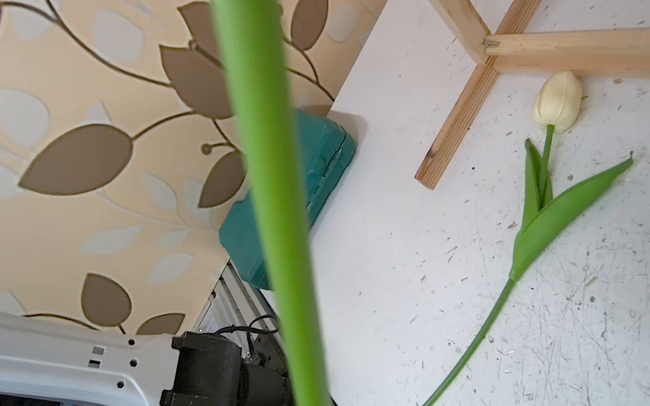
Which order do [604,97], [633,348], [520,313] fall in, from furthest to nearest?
[604,97] → [520,313] → [633,348]

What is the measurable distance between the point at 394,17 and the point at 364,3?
98 millimetres

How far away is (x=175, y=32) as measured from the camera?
572 millimetres

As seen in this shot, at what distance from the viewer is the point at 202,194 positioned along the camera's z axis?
0.656 metres

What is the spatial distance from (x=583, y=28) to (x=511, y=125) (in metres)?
0.095

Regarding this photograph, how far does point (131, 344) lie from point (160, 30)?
401 millimetres

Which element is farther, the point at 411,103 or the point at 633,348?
the point at 411,103

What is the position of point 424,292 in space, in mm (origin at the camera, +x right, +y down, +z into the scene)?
(96, 81, 368)

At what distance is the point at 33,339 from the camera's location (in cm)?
31.9

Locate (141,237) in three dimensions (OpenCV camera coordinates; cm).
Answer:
(-29.7, 5.4, 63.0)

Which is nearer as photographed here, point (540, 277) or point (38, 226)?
point (540, 277)

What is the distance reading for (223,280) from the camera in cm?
71.0

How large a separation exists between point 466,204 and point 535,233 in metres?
0.083

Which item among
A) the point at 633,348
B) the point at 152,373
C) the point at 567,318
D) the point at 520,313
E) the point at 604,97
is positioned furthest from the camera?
the point at 152,373

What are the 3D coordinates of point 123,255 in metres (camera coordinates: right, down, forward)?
(-0.325, 0.081, 0.625)

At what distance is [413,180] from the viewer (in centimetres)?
44.0

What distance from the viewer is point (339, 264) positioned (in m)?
0.479

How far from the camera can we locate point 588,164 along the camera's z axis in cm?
30.4

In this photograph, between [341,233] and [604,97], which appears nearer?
[604,97]

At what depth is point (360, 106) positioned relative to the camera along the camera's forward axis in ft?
1.927

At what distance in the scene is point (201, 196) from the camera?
65.7 cm

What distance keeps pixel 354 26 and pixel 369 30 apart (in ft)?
0.107

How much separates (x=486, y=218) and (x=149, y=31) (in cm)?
49.5
